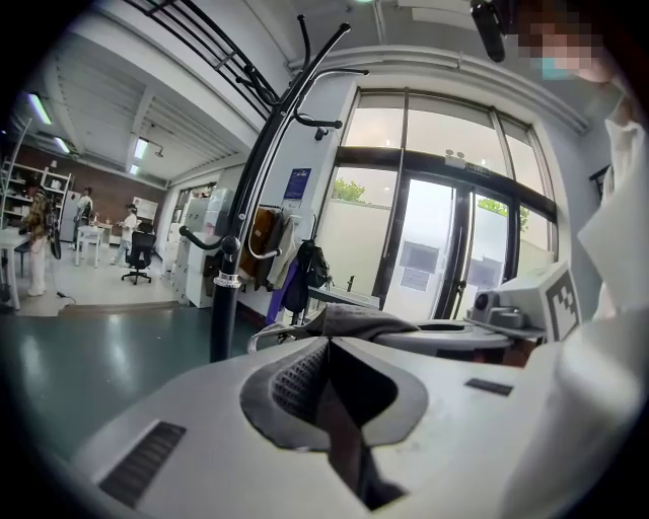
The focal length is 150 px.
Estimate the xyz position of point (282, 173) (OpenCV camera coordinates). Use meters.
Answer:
(-0.642, -1.231, 1.925)

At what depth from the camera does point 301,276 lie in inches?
57.22

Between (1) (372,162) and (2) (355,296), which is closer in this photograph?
(2) (355,296)

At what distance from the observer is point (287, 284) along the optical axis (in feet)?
4.706

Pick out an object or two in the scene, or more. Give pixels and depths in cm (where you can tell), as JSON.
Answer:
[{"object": "coat rack pole", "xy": [225, 303], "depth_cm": 25.3}, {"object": "cap", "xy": [358, 320]}]

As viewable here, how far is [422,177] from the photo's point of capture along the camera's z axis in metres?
1.611

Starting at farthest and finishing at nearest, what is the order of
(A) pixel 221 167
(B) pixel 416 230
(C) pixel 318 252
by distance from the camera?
(A) pixel 221 167 > (B) pixel 416 230 > (C) pixel 318 252

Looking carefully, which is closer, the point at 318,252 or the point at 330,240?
the point at 318,252

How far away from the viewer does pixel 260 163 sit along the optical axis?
0.248 meters

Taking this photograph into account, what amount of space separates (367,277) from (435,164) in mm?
1689

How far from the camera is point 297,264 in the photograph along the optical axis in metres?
1.494

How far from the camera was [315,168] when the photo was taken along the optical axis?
5.743 ft

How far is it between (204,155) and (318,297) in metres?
3.696

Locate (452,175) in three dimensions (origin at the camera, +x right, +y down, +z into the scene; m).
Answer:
(1.545, -1.060, 1.429)

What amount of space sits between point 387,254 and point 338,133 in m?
1.859

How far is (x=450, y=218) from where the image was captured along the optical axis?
1489 millimetres

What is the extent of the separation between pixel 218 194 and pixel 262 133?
2.235 m

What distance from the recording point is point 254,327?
1720mm
